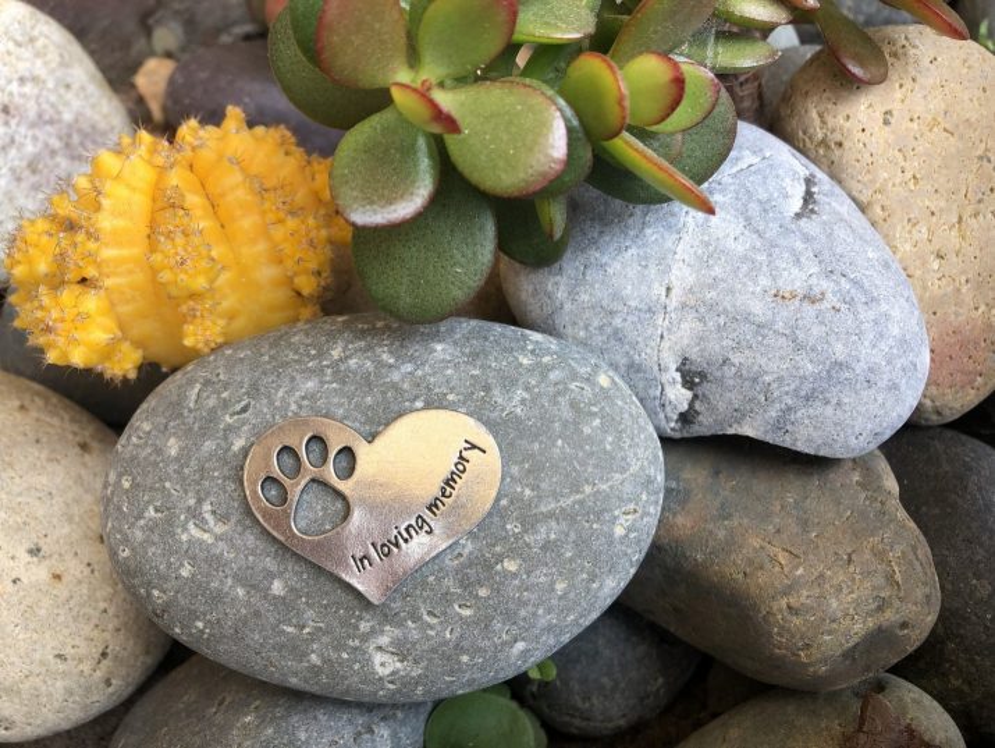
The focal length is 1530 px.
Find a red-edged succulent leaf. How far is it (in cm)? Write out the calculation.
Position in the image: (505, 137)
Endpoints: (437, 89), (558, 176)
Span in the image = sqrt((558 - 437)^2 + (176 - 89)^2) = 149 px
Actual span ≈ 2.1 cm
Depth = focal length * actual span / span in the image = 1530 * 2.1 / 149 = 21.6 cm
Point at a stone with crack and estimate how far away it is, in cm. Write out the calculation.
Position in the image: (743, 307)
Endpoints: (505, 261), (927, 357)
Span in the image = sqrt((927 - 505)^2 + (357 - 261)^2) = 433 px
Actual span ≈ 7.0 cm
Depth = focal length * actual span / span in the image = 1530 * 7.0 / 433 = 24.7 cm
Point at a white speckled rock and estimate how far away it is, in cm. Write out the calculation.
Position in the image: (451, 595)
Endpoints: (105, 524), (660, 491)
Span in the image = sqrt((660 - 105)^2 + (524 - 491)^2) = 556 px
Actual span ≈ 8.5 cm
Depth = focal length * actual span / span in the image = 1530 * 8.5 / 556 = 23.4 cm
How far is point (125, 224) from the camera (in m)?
0.25
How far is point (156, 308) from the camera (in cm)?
25.5
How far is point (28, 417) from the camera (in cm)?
27.1
